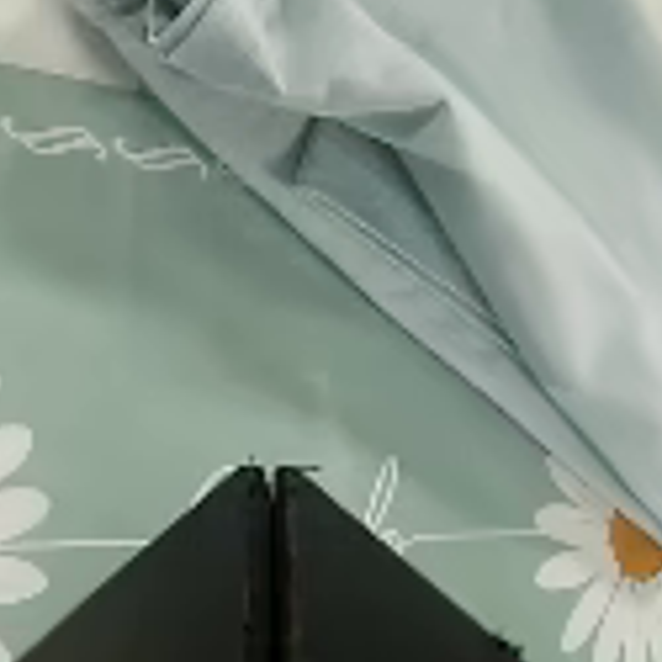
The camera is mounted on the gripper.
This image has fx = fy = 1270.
Question: Give me the range from the camera to the spot at (50,129). I need it in m.
Answer: Approximately 0.358 m.

Question: Say whether the spot at (611,410) is located less than 0.78 m from the camera that shot this.
Answer: Yes.

Question: 0.33 m: is the spot at (442,463) farther than that from the camera?
Answer: Yes.

Question: What depth would a depth sensor at the camera report for the spot at (2,553) (m)?
Answer: Approximately 0.344 m.

Question: How far back from the lens is the spot at (66,140) (m)?
Answer: Approximately 0.361 m.

Question: The spot at (516,442) — depth (m)?
Answer: Approximately 0.462 m.

